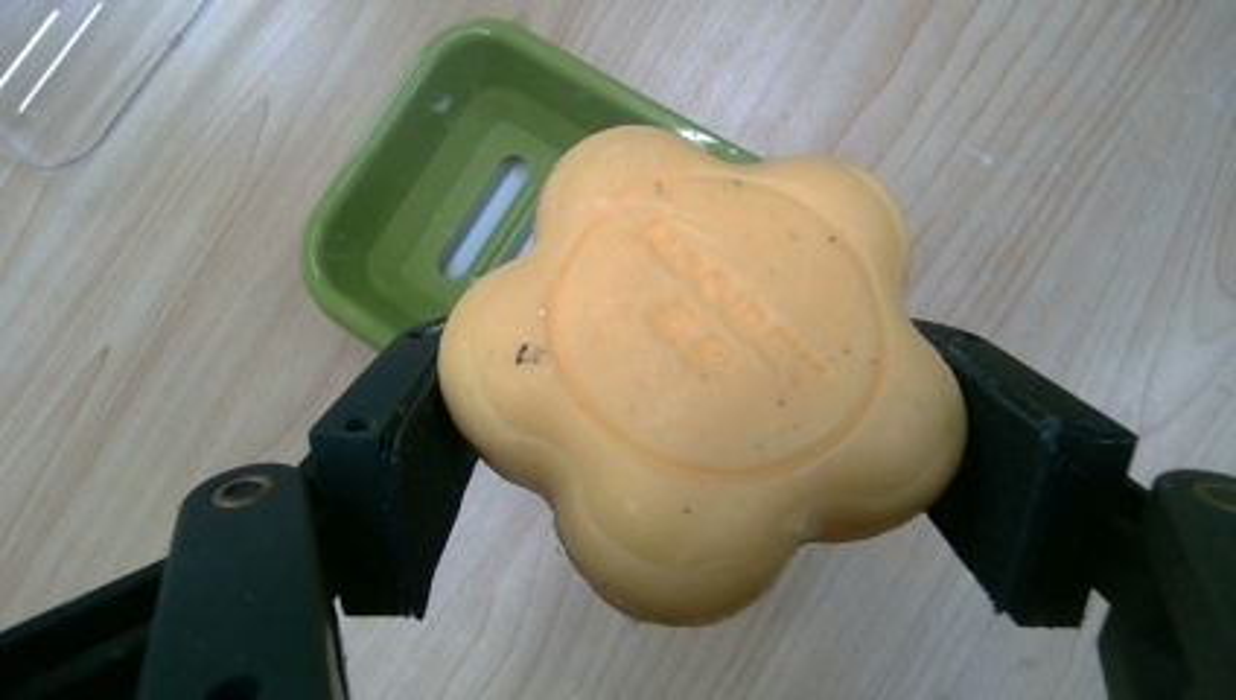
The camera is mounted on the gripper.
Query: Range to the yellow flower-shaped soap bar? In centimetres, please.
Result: About 6.1 centimeters.
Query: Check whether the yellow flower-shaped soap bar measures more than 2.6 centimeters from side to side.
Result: Yes.
